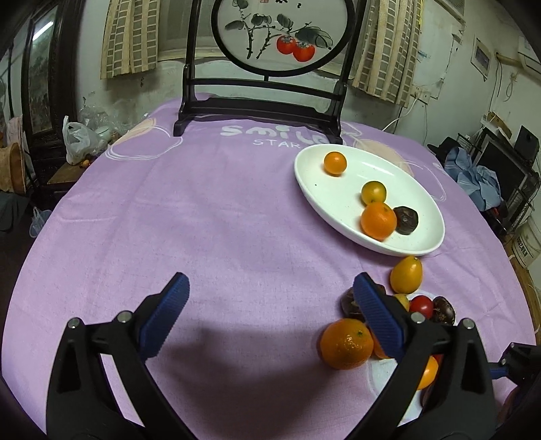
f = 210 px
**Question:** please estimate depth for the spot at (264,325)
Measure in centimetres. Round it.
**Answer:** Approximately 15 cm

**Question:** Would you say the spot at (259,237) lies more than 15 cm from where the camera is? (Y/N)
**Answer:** Y

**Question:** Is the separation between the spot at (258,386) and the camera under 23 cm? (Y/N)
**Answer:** Y

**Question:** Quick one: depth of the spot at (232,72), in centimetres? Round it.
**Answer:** Approximately 84 cm

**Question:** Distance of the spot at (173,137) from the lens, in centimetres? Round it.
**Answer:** Approximately 35 cm

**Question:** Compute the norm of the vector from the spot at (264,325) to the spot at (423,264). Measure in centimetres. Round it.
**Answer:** Approximately 23 cm

